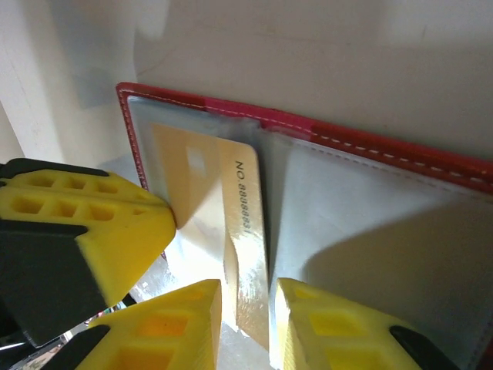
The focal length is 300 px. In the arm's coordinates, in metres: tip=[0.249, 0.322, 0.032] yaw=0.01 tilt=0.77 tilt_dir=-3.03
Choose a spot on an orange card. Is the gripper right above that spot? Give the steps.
Orange card: at (202, 196)
Where the gripper would land: (267, 278)
Gap right in the image ≈ -0.030 m
Gap up in the image ≈ 0.019 m
Image right, in the arm's axes = (cos(yaw), sin(yaw)) = (cos(0.01), sin(0.01)) = (1.000, 0.010)
Image up, in the arm's axes = (-sin(yaw), cos(yaw)) = (-0.010, 1.000)
Move = gap right · image right + gap up · image up = -0.030 · (1.000, 0.010) + 0.019 · (-0.010, 1.000) = (-0.030, 0.019) m
Target = tip + move = (0.249, 0.322) + (-0.030, 0.019) = (0.219, 0.341) m
Length of the move = √((-0.030)² + 0.019²) = 0.036 m
Lined up (within 0.02 m)? 0.036 ≥ 0.02, so no
